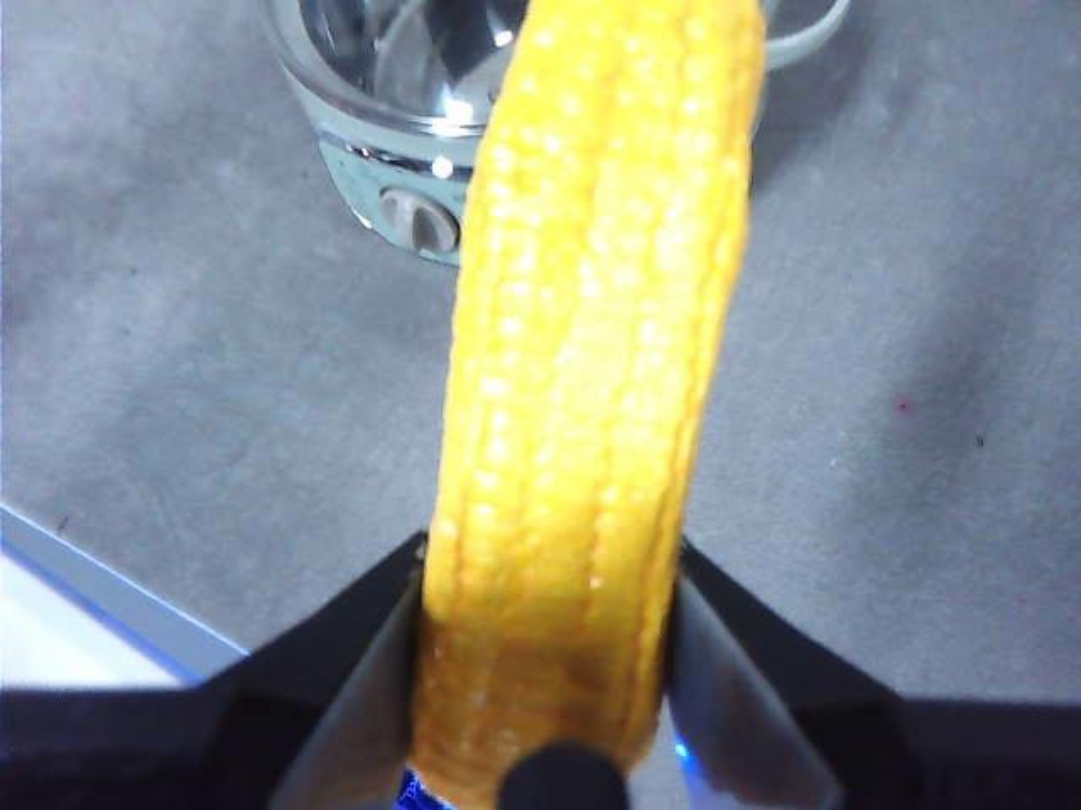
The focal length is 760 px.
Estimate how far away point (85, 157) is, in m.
0.51
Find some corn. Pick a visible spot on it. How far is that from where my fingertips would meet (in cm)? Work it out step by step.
Where the fingertips would meet: pixel (560, 585), depth ≈ 12.3 cm
Corn: pixel (583, 388), depth ≈ 9.7 cm
Ahead = object depth - fingertip depth = 9.7 - 12.3 = -2.6 cm
Right of the fingertips ≈ 0.3 cm
Down from the fingertips ≈ -3.1 cm
Straight-line distance = √(ahead² + right² + down²) = √((-2.6)² + 0.3² + (-3.1)²) = 4.1 cm
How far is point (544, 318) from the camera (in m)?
0.10
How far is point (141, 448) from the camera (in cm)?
43.0
